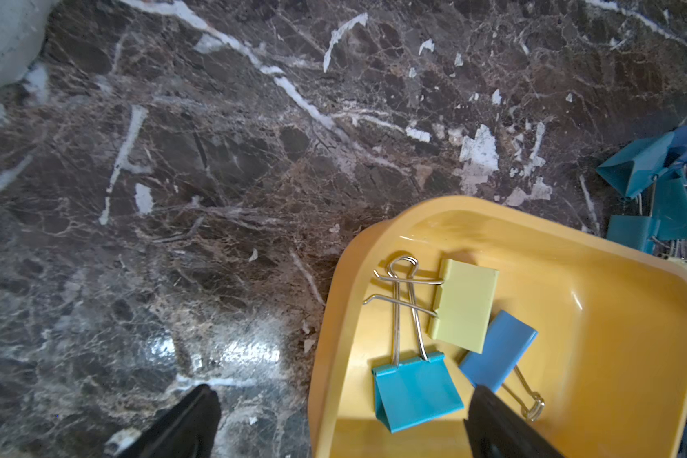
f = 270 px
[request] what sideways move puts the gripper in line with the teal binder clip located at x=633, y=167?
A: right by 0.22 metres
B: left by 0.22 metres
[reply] A: right by 0.22 metres
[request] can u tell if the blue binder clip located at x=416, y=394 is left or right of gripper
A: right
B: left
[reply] A: right
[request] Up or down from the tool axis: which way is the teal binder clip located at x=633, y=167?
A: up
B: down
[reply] A: up
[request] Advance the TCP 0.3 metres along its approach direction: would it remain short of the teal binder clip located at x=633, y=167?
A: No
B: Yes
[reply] A: No
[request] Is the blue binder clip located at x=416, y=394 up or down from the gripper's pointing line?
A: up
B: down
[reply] B: down
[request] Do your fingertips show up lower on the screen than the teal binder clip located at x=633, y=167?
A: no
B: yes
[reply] B: yes
